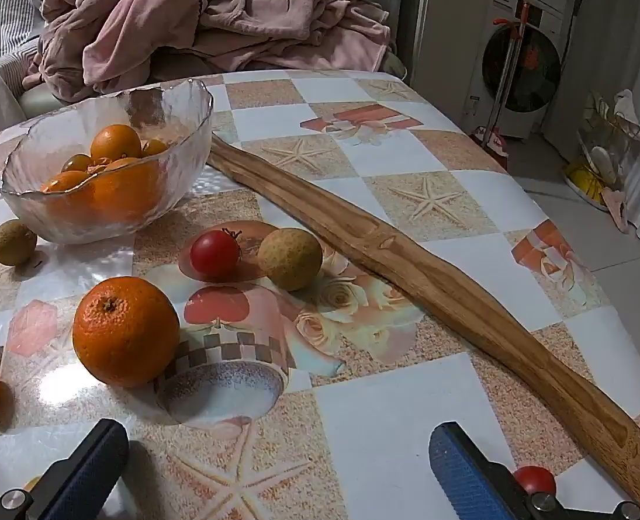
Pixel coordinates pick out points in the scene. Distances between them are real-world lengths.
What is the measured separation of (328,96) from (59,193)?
0.261 meters

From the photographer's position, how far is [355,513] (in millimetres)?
89

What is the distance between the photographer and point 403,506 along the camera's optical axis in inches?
3.61

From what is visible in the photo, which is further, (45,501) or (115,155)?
(115,155)

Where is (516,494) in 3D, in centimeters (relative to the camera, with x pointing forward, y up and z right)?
(6.3, -5.2, 4.9)

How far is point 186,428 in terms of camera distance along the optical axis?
103 mm

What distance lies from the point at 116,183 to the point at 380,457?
14.4 cm

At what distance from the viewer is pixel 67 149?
0.619ft

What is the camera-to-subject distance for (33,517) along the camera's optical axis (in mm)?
43

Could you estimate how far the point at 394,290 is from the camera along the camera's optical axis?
15.5 centimetres

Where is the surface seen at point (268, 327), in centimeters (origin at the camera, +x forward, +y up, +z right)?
(13.6, -2.6, -2.0)

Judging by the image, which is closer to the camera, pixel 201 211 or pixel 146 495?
pixel 146 495

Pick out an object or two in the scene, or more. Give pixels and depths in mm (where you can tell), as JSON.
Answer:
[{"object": "glass bowl", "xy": [107, 166]}, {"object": "long wooden board", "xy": [449, 295], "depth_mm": 142}]

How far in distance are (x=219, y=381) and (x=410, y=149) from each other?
211 mm

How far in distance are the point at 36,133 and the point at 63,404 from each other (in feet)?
0.564

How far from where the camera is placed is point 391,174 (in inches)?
8.85

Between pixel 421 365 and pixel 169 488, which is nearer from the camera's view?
pixel 169 488

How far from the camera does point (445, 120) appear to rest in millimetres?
307
